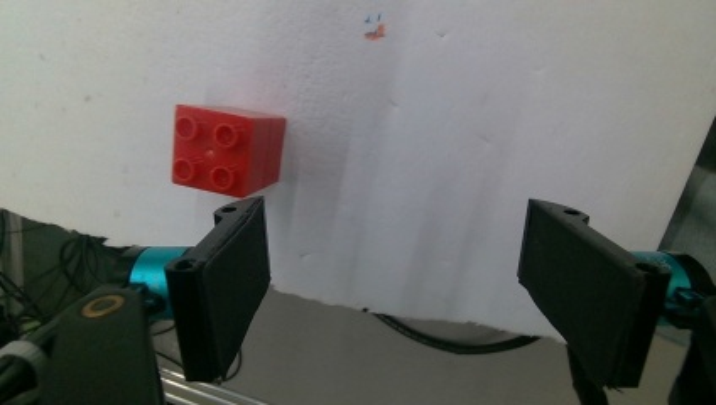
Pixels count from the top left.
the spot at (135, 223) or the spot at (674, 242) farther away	the spot at (135, 223)
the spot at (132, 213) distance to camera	193 millimeters
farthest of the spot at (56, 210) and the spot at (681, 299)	the spot at (56, 210)
